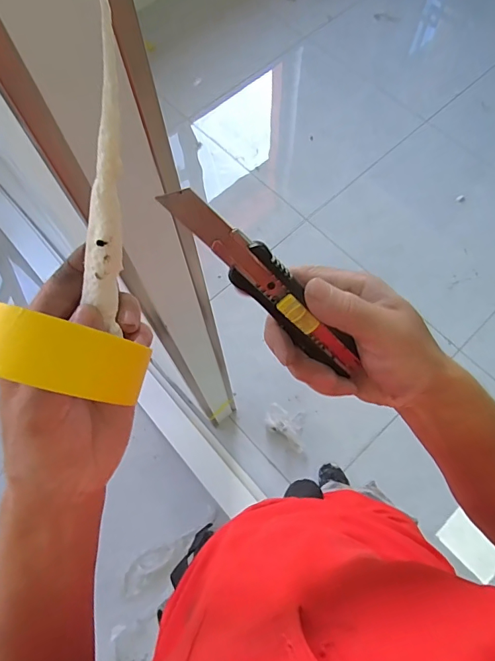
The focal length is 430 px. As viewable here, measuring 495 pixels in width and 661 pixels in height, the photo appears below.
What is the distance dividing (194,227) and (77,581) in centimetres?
25.3

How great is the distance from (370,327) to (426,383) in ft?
0.207

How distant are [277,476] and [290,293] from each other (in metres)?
1.260

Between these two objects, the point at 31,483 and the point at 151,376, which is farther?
the point at 151,376

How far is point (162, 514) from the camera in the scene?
138.5 centimetres

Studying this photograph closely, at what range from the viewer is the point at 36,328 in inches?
7.14

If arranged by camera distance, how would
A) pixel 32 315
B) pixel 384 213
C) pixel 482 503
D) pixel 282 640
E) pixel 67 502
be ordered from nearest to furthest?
pixel 32 315 → pixel 282 640 → pixel 67 502 → pixel 482 503 → pixel 384 213

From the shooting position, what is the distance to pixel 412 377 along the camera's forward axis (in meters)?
0.280

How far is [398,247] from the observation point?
1.782 m

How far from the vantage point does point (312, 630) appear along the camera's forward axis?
0.249 meters

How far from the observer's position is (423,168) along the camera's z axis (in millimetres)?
1778

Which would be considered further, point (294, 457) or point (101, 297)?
point (294, 457)

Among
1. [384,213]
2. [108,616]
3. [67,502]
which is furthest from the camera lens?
[384,213]

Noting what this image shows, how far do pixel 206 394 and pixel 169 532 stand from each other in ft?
1.495

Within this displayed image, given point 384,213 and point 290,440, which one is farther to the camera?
point 384,213

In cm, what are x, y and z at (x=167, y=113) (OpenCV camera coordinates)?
(-40.9, -111.2, 219.4)

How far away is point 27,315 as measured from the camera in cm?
18.1

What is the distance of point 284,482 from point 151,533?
457 millimetres

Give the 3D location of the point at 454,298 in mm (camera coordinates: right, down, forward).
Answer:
(808, -125, 1671)

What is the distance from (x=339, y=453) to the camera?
4.731ft

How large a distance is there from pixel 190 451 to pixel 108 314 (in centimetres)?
124.9

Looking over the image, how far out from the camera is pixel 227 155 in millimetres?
1963

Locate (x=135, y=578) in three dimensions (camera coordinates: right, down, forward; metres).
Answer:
(-0.351, 0.775, 1.338)
